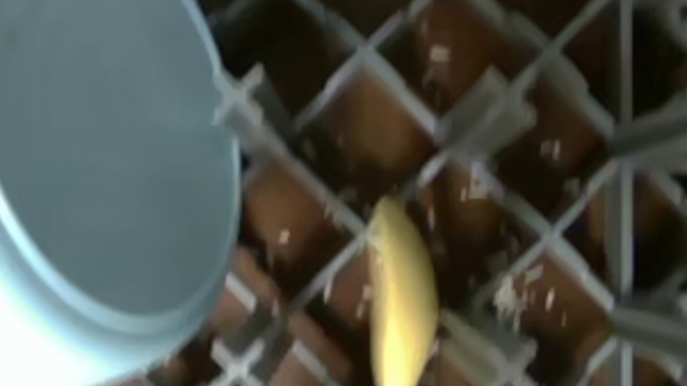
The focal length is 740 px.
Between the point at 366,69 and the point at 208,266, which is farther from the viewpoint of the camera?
the point at 366,69

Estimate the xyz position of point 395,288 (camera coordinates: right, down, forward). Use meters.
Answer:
(0.014, 0.025, 0.191)

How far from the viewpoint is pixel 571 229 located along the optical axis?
221 mm

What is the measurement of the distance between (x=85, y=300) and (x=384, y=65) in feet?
0.404

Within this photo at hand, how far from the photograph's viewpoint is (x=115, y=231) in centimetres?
13.4

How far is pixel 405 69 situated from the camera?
0.743 feet

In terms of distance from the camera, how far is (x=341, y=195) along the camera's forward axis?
0.736 feet

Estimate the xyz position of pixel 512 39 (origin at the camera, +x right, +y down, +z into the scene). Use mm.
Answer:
(51, -46, 226)

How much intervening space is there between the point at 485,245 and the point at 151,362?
0.116 meters

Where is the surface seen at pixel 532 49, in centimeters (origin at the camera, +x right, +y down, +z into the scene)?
(5.7, -4.3, 22.4)

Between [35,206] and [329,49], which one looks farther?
[329,49]

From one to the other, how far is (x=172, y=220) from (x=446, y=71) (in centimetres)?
11.0

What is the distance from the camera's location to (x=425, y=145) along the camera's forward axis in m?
0.225

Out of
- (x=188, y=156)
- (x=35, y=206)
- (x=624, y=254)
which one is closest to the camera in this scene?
(x=35, y=206)

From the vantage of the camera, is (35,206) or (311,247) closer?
(35,206)

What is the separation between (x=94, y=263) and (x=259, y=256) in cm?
9.9

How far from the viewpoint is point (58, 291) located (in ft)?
0.398

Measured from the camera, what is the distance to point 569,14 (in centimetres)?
22.8

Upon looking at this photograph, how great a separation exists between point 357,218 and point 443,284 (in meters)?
0.034

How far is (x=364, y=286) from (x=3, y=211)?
128 mm

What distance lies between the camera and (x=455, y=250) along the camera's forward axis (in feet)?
0.740

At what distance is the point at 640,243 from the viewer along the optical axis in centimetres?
22.2

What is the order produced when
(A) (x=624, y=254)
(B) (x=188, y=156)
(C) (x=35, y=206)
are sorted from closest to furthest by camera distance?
1. (C) (x=35, y=206)
2. (B) (x=188, y=156)
3. (A) (x=624, y=254)
